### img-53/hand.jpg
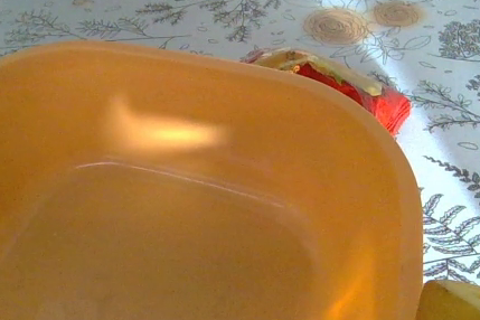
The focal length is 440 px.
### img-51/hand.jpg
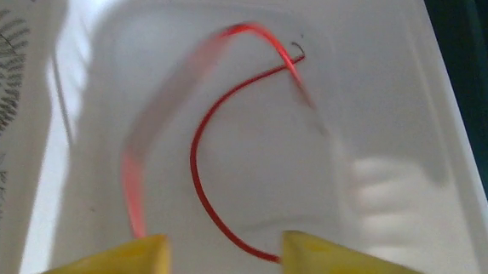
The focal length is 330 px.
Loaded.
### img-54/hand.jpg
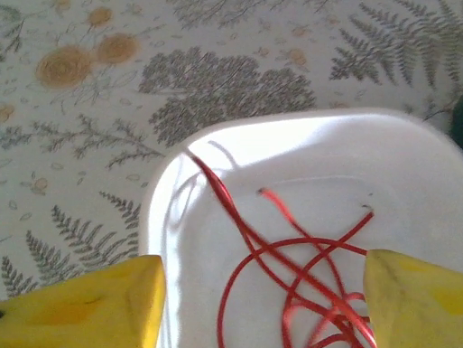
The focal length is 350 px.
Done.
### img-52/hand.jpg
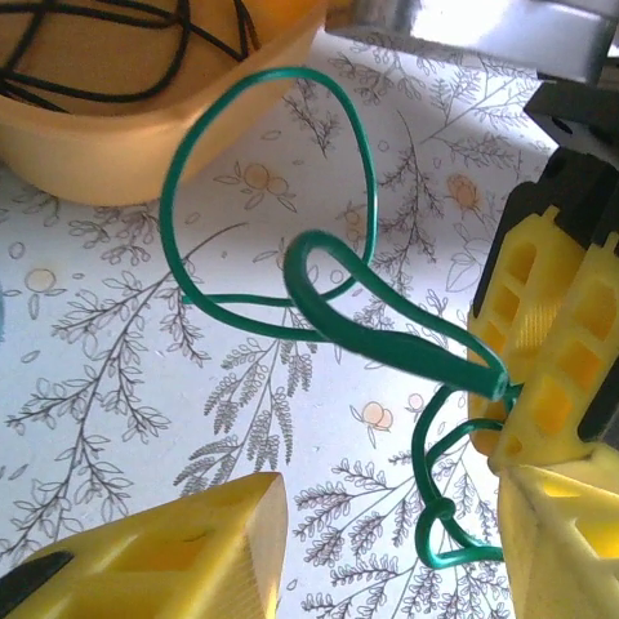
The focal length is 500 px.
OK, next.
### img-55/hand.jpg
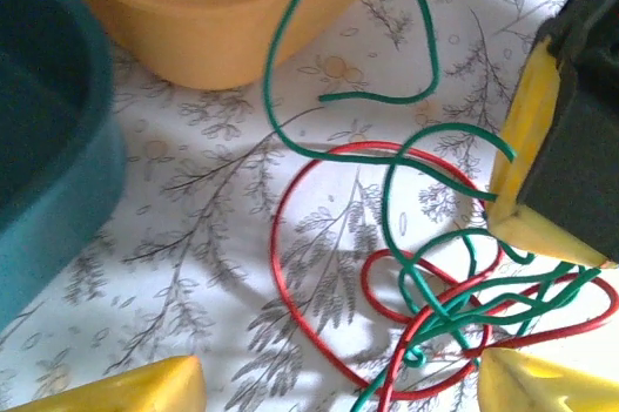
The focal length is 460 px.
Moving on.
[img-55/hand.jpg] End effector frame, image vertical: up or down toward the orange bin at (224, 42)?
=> up
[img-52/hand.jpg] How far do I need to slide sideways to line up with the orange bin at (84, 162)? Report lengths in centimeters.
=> 9.3 to the left
